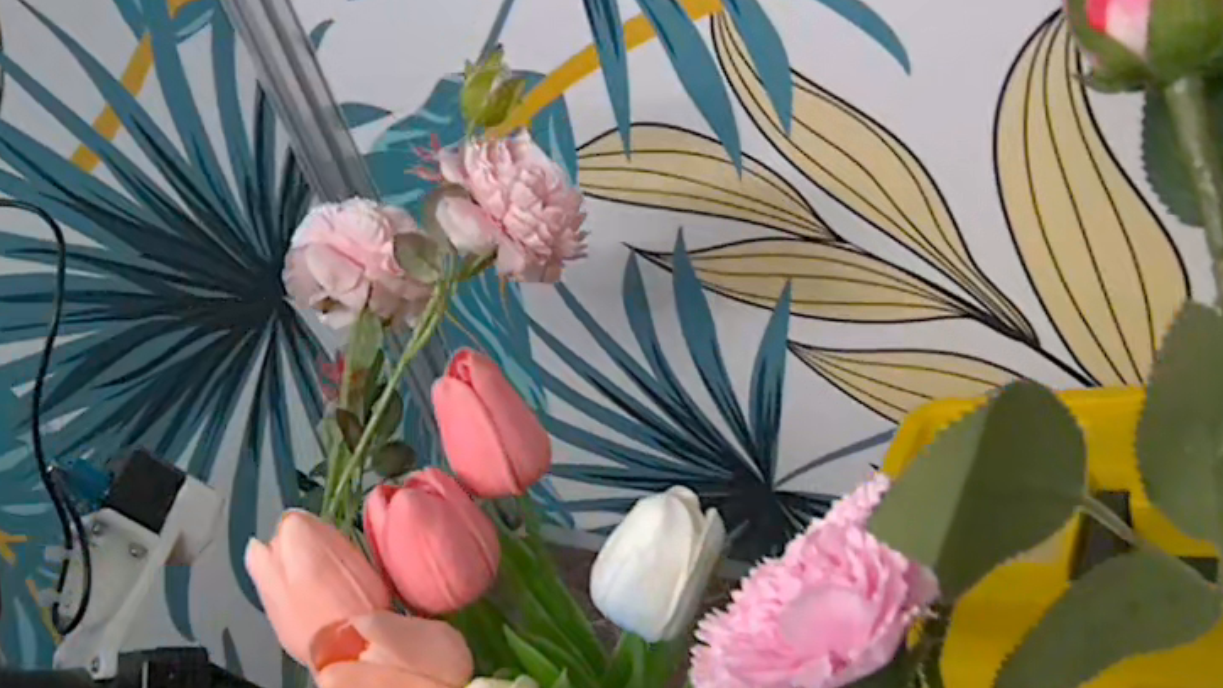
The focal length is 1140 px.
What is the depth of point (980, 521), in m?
0.216
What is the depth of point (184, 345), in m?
0.835
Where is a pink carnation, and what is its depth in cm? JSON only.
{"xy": [816, 617], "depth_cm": 21.9}
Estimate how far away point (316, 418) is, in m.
0.927
